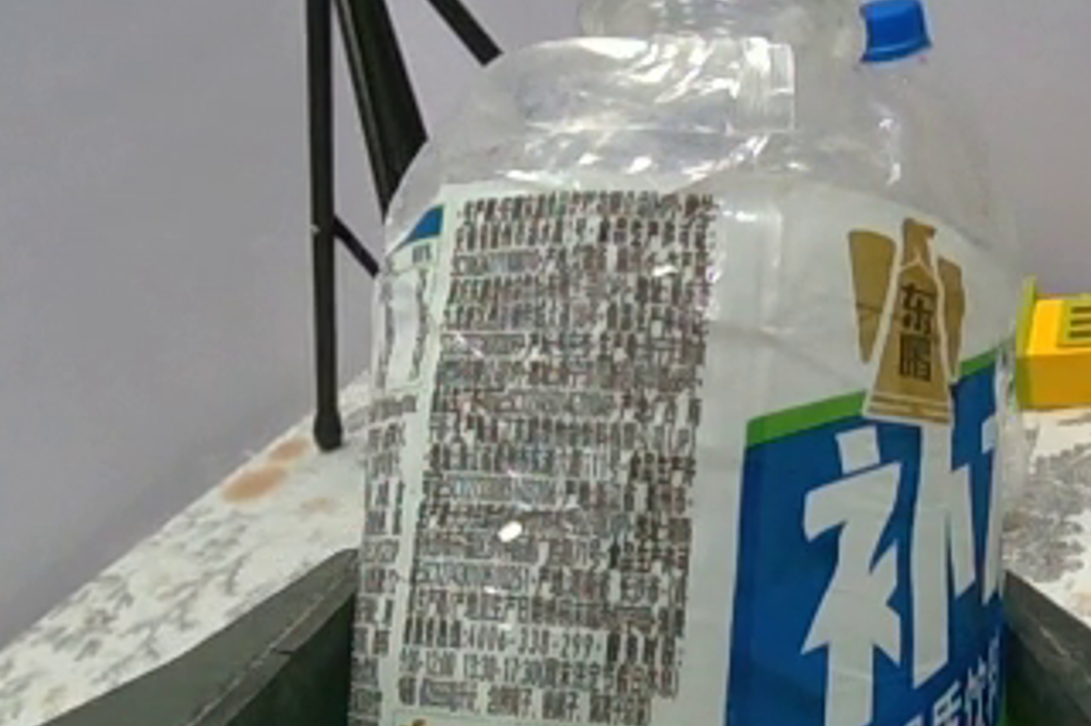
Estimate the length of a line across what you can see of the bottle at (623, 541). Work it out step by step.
True size ~ 5.5 cm
Edges: (367, 537), (998, 548)
Size in the image = sqrt((998 - 367)**2 + (548 - 537)**2) = 631 px
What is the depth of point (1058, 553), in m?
0.58
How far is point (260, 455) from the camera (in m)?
0.86
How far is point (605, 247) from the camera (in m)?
0.11
